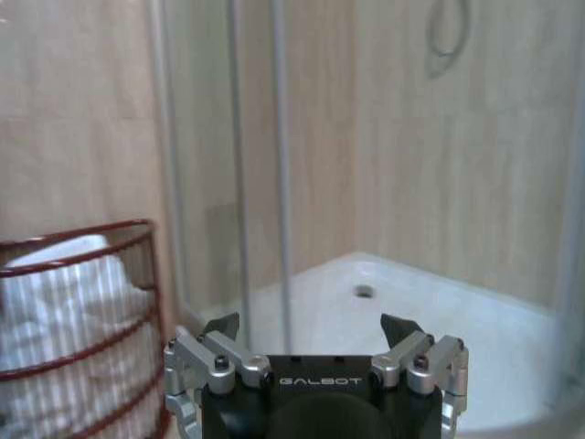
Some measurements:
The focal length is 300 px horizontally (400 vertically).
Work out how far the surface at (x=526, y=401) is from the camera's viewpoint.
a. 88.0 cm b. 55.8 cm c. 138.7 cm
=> b.
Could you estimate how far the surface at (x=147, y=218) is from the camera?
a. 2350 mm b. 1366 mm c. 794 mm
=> c.
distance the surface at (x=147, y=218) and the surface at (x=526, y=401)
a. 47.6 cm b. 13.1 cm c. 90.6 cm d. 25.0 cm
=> c.
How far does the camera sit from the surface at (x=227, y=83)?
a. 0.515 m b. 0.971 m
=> a.
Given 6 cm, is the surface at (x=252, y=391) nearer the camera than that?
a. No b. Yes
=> a.
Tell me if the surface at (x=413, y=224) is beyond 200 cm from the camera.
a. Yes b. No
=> b.
